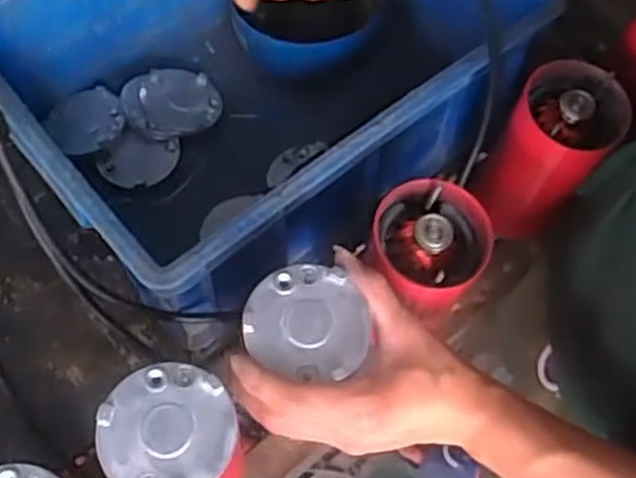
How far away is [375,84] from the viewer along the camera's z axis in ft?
2.381

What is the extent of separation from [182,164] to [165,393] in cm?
30.5

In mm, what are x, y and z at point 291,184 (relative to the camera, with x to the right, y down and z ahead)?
(-19, -37, 507)

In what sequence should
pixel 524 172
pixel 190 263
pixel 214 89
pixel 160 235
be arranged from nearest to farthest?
pixel 190 263
pixel 524 172
pixel 160 235
pixel 214 89

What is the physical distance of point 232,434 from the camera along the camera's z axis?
1.336 feet

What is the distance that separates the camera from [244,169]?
0.679 m

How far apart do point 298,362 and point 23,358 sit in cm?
28.7

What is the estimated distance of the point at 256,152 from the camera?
691mm

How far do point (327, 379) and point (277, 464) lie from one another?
17.4 cm

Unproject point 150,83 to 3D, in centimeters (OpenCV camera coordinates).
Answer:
(-15.5, -14.4, 68.6)

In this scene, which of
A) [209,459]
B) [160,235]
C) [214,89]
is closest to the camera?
[209,459]

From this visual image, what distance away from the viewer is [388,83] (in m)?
0.724

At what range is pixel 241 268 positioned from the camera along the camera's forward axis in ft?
1.911

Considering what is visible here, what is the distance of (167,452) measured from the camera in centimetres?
40.2

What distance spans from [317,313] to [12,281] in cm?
31.7

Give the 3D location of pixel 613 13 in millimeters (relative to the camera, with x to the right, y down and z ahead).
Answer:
(321, -245, 795)

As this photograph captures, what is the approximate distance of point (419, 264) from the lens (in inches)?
19.32

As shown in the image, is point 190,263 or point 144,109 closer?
point 190,263

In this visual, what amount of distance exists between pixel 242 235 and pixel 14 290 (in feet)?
0.806

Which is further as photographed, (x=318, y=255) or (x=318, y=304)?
(x=318, y=255)

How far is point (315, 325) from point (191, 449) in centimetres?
9.8

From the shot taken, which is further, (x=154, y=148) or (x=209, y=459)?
(x=154, y=148)

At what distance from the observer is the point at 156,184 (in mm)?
659
